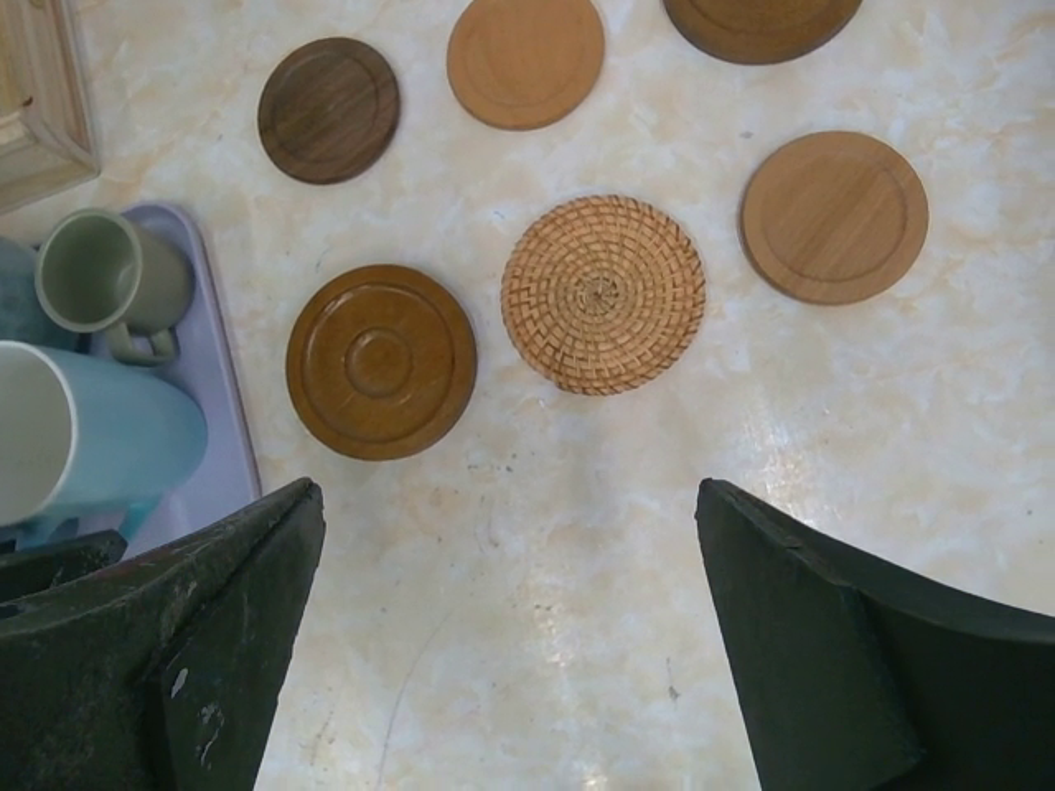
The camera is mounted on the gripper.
Q1. How far from the round brown wooden coaster near (327, 116) is the lavender tray near (225, 485)?
a. 15.6 in
b. 8.9 in
A1. b

Q2. For a two-finger grasp, how wide is the round brown wooden coaster near (327, 116)?
a. 3.5 in
b. 1.8 in
A2. a

Q3. What's the distance to the lavender tray from the camera position?
a. 21.3 in
b. 14.7 in
A3. b

